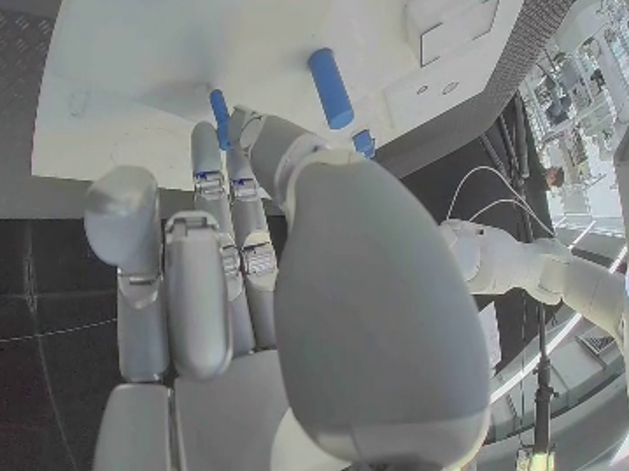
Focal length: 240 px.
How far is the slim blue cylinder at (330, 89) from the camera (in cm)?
12.3
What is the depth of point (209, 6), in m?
0.090
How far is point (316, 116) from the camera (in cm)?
21.3
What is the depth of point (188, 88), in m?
0.129
